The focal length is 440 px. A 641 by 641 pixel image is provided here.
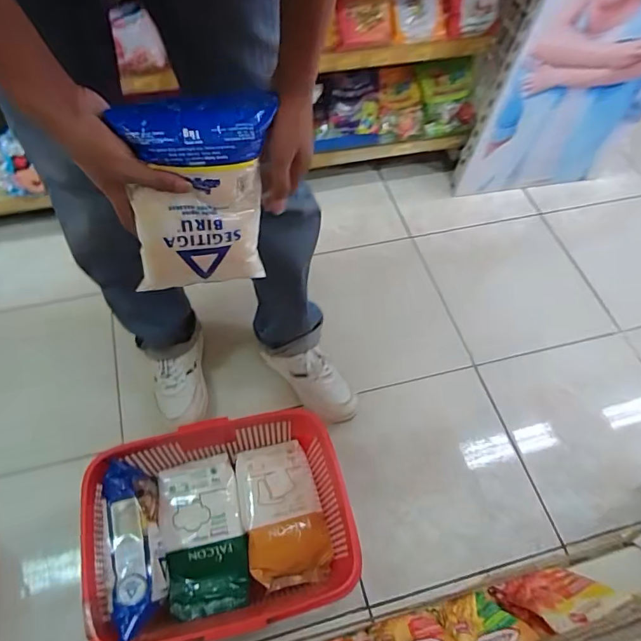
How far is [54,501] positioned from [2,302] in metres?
0.53

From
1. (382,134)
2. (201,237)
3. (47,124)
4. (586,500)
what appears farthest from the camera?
(382,134)

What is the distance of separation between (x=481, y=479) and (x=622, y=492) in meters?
0.28

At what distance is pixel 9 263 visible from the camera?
1114mm

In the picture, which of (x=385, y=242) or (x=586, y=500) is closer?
(x=586, y=500)

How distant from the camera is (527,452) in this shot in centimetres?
93.1

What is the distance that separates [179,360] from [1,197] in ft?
1.93

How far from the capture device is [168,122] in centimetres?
43.5

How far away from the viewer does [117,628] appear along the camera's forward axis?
1.774 feet

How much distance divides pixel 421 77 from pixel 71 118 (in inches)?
40.79

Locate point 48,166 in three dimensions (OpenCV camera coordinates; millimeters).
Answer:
(-346, -194, 547)

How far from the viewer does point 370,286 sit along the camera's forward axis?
114.4cm

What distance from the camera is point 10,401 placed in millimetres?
1034

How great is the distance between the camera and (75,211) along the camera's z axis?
0.58 meters

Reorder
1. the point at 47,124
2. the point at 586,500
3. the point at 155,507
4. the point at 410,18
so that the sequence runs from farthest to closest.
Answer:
the point at 410,18, the point at 586,500, the point at 155,507, the point at 47,124

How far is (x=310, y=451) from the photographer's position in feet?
2.57

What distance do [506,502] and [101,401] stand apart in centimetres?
108.7

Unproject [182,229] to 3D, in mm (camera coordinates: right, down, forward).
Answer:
(-157, -101, 491)

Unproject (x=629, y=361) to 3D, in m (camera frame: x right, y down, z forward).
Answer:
(0.718, 0.099, 1.059)

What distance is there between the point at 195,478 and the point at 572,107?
1206 millimetres

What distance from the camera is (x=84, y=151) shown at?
15.83 inches

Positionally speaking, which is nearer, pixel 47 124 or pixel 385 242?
pixel 47 124

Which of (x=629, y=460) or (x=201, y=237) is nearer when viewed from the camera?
(x=201, y=237)
